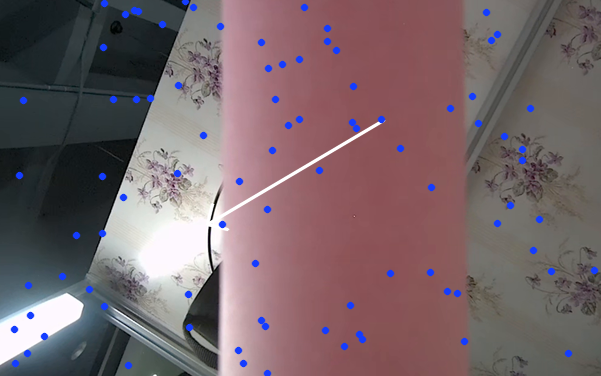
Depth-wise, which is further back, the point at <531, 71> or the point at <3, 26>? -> the point at <3, 26>
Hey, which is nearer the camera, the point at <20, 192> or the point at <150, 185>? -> the point at <150, 185>
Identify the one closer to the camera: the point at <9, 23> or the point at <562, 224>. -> the point at <562, 224>
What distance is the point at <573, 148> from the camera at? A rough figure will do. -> 62 centimetres
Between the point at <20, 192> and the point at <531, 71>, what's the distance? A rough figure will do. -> 312 centimetres
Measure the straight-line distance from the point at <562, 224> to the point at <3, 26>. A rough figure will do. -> 302 centimetres
